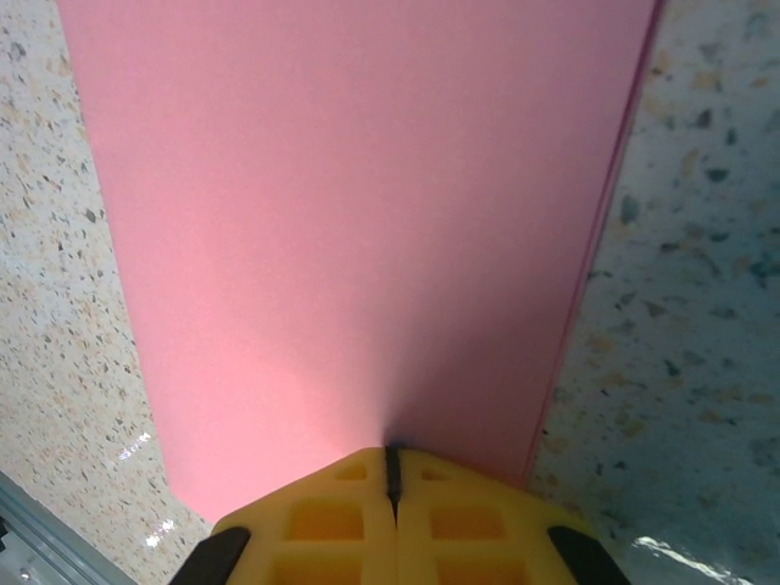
By my estimate, the pink sheet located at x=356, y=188 is 3 in from the camera.
To line the gripper up with the pink sheet, it should move 0 in to the left and 2 in up.
